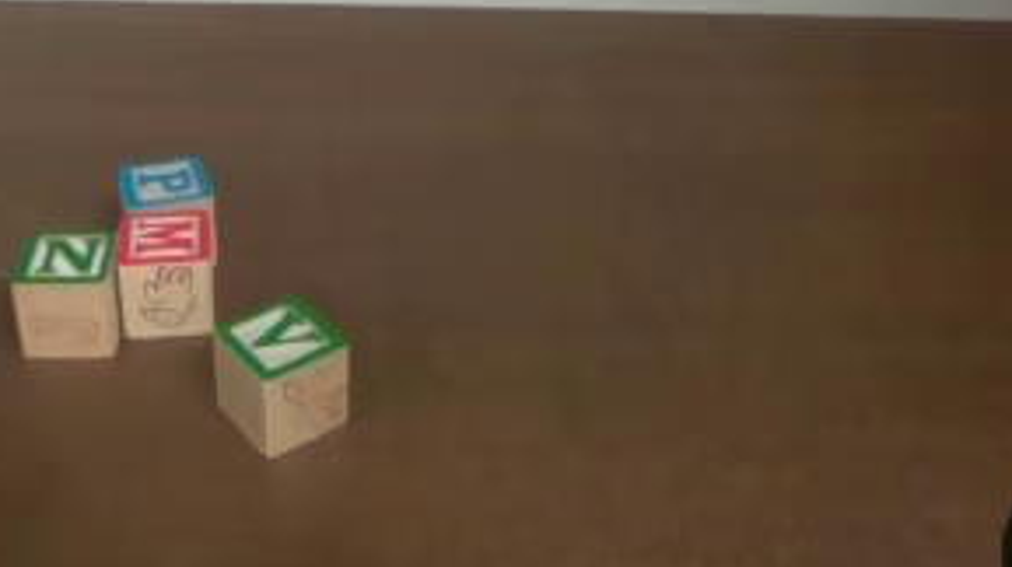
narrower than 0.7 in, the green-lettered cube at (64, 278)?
no
